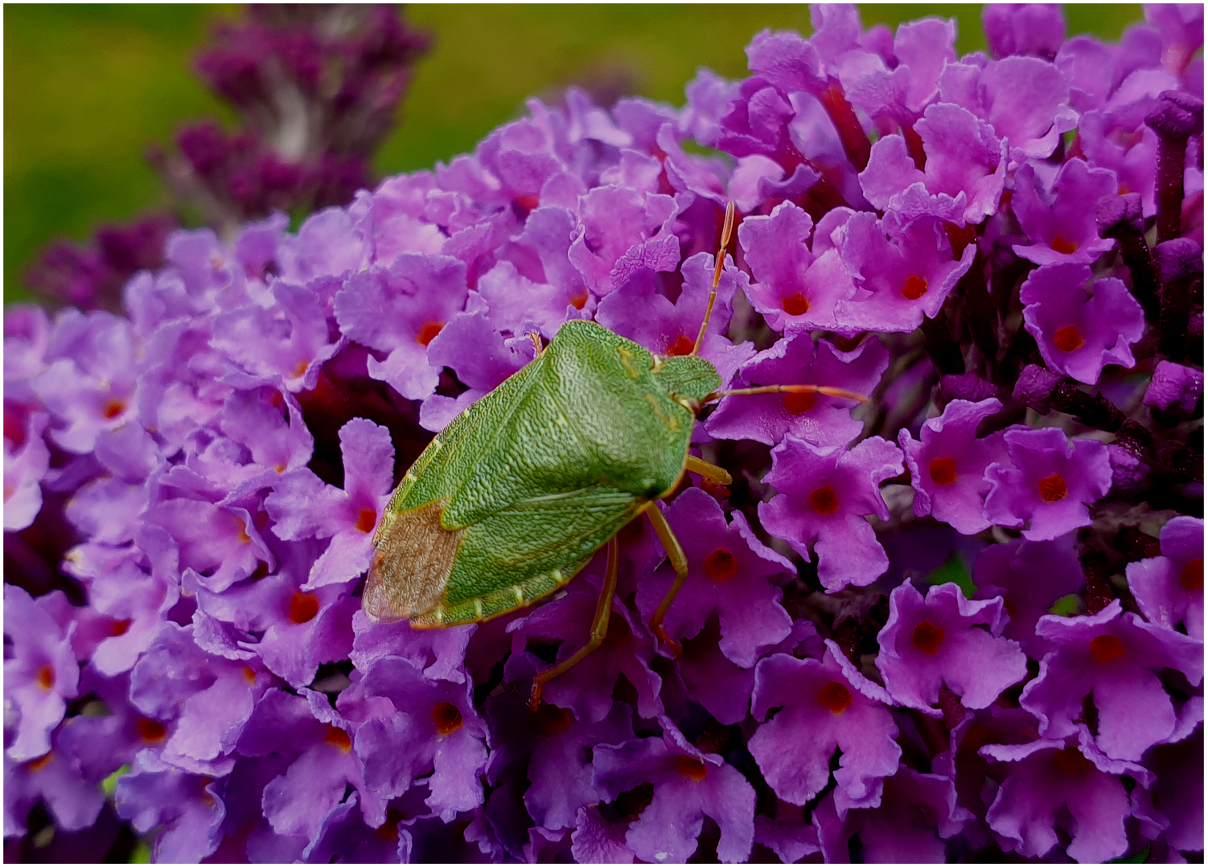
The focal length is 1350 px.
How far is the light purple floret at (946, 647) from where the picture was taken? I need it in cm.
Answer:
4.1 cm.
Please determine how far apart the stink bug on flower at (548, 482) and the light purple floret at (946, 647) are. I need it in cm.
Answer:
1.3 cm.
